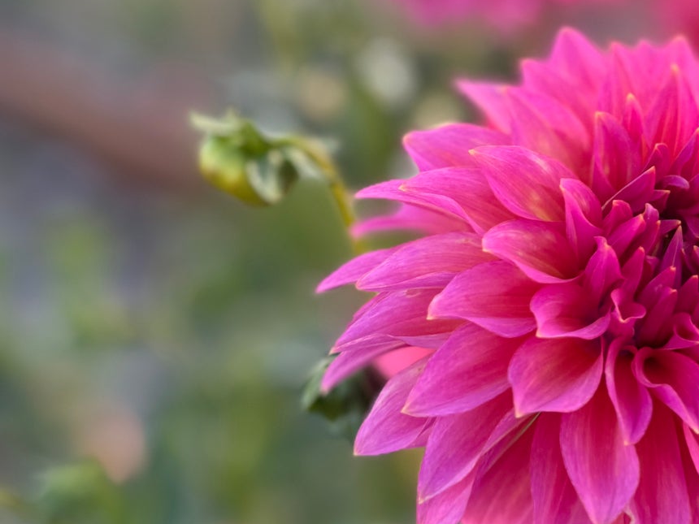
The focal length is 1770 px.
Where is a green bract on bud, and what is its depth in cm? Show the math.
Location: (256, 159)
Endpoints: (201, 145), (331, 177)
Span in pixels = √((331 - 201)² + (177 - 145)²) = 134 px
Real span ≈ 3.2 cm
Depth = focal length × real span / span in pixels = 1770 × 3.2 / 134 = 42.3 cm
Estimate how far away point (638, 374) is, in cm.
37.0
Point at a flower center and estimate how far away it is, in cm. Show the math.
Location: (679, 263)
Endpoints: (662, 175), (694, 344)
Span in pixels = √((694 - 662)² + (344 - 175)²) = 172 px
Real span ≈ 3.7 cm
Depth = focal length × real span / span in pixels = 1770 × 3.7 / 172 = 38.1 cm
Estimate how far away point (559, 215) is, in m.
0.377
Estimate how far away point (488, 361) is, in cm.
36.5
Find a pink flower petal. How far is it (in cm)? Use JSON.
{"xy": [553, 513], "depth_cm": 36.0}
